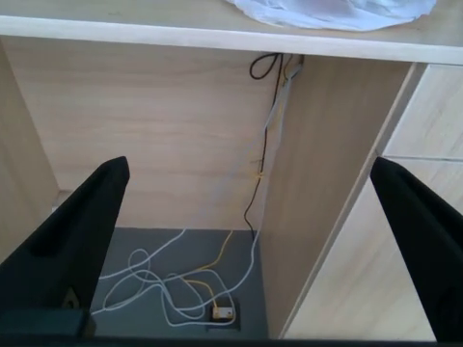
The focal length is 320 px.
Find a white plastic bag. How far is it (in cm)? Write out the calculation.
Pixel: (343, 14)
Edge pixels: (249, 15), (420, 15)
Apparent size = 420 - 249 = 171 px
Real size ≈ 18.6 cm
Depth = focal length * real size / apparent size = 320 * 18.6 / 171 = 34.8 cm
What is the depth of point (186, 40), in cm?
31.5
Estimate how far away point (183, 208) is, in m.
1.23
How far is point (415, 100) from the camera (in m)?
0.37
